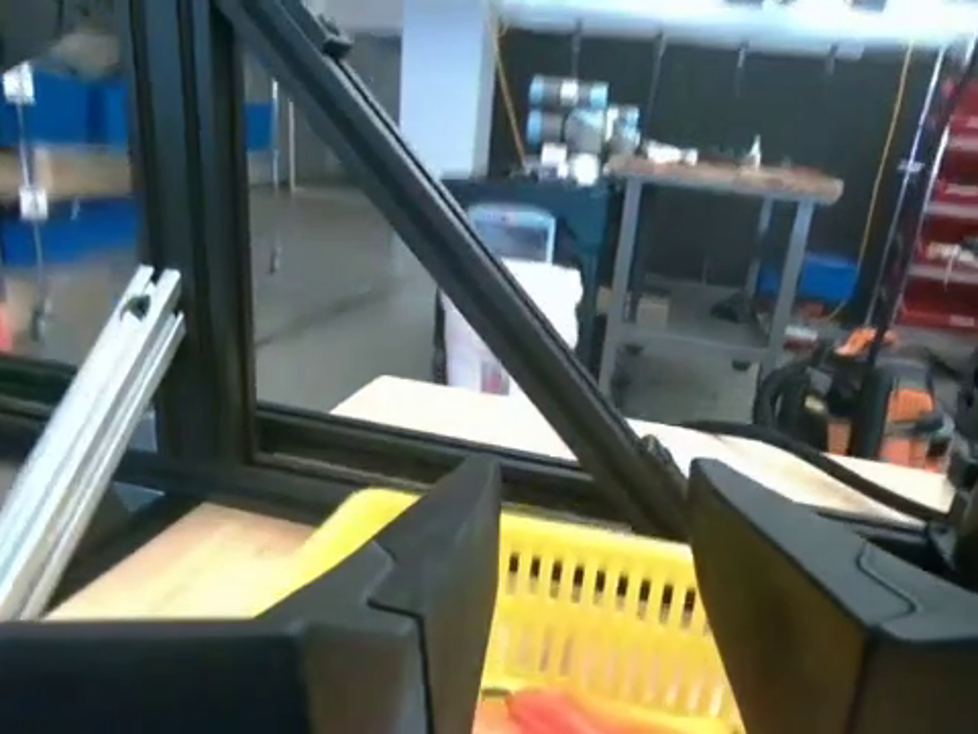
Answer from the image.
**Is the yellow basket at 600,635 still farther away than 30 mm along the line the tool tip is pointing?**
yes

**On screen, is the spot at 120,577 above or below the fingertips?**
below

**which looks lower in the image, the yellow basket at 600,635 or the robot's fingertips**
the yellow basket at 600,635

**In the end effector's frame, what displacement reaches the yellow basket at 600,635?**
right 8 mm, down 93 mm and forward 68 mm

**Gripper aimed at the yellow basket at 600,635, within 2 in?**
no

